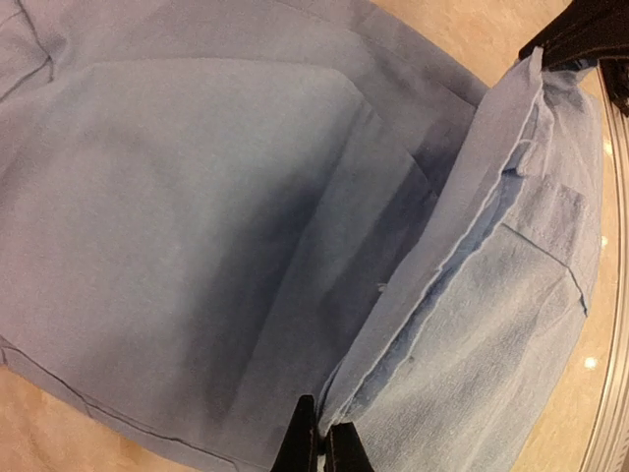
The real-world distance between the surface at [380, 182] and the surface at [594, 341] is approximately 25cm.
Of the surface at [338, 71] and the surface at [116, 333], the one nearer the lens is the surface at [116, 333].
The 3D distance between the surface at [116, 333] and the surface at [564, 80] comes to 26cm.
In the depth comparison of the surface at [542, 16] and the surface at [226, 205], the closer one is the surface at [226, 205].
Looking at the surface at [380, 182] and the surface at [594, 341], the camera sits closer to the surface at [380, 182].
